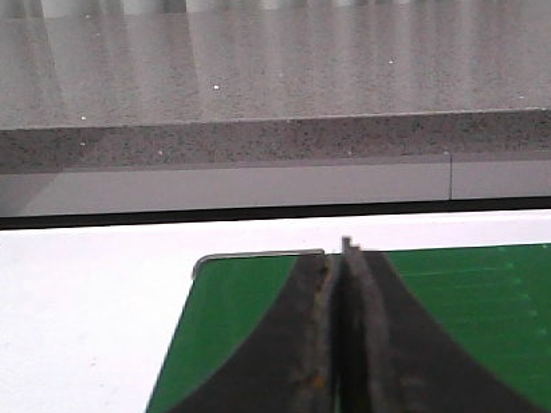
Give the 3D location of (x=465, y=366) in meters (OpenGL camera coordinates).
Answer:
(0.022, -0.018, -0.076)

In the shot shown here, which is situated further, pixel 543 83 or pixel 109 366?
pixel 543 83

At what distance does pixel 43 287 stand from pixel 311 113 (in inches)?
10.06

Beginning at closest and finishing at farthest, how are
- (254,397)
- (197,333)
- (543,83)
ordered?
(254,397), (197,333), (543,83)

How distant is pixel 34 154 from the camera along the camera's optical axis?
61.0 cm

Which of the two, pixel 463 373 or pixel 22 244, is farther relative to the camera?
pixel 22 244

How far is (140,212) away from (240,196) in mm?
97

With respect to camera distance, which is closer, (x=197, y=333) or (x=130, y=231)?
(x=197, y=333)

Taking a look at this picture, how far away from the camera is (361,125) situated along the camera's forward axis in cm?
56.1

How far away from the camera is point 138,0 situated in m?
1.16

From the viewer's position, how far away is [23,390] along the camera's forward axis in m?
0.43

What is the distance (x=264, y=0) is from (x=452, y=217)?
2.233ft

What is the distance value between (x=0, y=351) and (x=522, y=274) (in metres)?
0.34

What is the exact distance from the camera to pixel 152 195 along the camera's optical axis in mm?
623

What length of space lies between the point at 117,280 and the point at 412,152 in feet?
0.87

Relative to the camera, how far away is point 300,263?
110mm

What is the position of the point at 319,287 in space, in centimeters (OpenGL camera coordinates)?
(0.7, -1.2, -10.1)

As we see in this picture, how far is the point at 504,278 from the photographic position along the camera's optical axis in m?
0.36

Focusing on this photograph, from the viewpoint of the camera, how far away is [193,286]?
1.274 feet

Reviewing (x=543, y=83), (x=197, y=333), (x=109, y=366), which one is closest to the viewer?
(x=197, y=333)

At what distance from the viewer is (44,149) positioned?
606mm

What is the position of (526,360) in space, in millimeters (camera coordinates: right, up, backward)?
(115, -70, -302)

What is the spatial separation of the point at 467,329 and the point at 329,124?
275 millimetres
